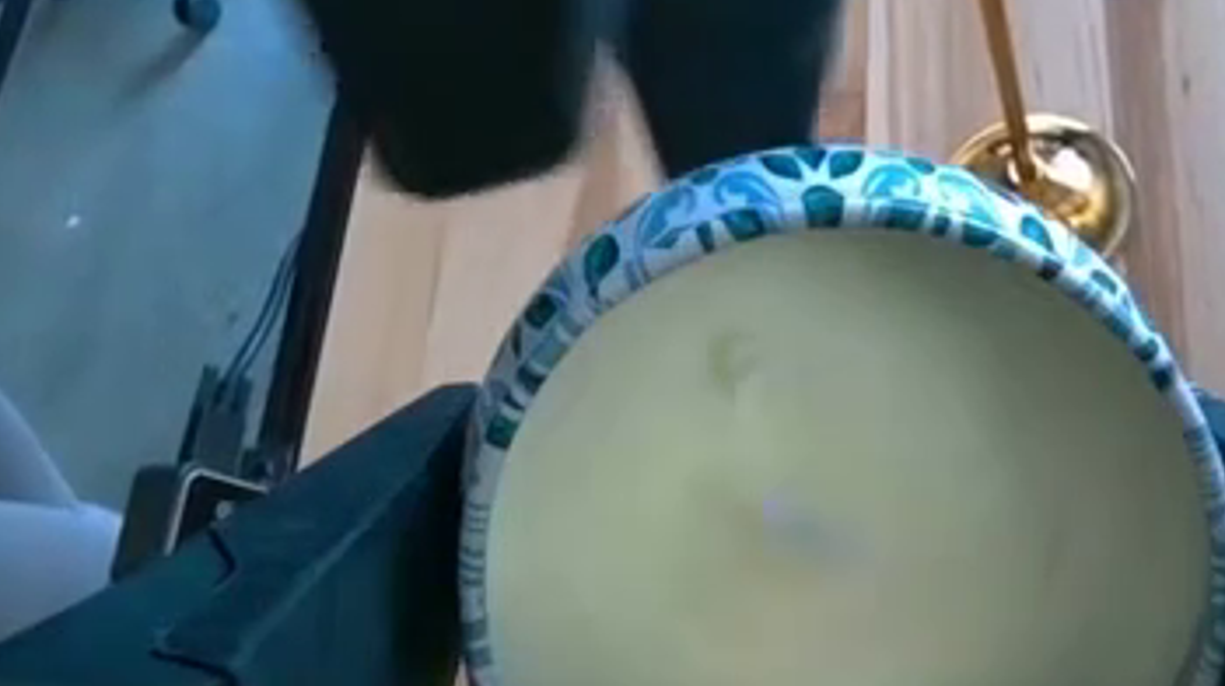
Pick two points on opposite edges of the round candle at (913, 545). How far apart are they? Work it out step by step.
Physical size ≈ 5.5 cm
Edge pixels: (490, 551), (1204, 541)
Apparent size = √((1204 - 490)² + (551 - 541)²) = 714 px
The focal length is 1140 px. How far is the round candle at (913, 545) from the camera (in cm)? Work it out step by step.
Depth = focal length × physical size / apparent size = 1140 × 5.5 / 714 = 8.8 cm
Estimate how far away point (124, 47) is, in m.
1.924
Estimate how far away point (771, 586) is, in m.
0.095
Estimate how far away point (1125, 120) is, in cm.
39.7
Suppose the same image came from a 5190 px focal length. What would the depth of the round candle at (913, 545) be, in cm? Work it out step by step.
Depth = focal length × physical size / apparent size = 5190 × 5.5 / 714 = 40.0 cm
